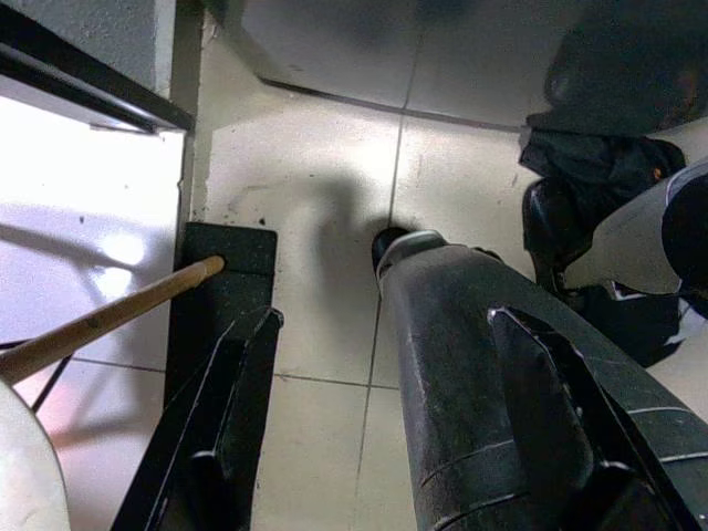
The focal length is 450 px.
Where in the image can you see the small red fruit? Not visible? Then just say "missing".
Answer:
missing
Say the depth of the tiled floor @ (x=322, y=166). Not visible? Then just say "missing".
Answer:
62.6 cm
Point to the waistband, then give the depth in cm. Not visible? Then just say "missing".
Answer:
missing
Camera-to-spot at pixel (x=599, y=211) range?
Answer:
57.3 cm
distance camera the spot at pixel (x=632, y=136)
Answer:
54.6 cm
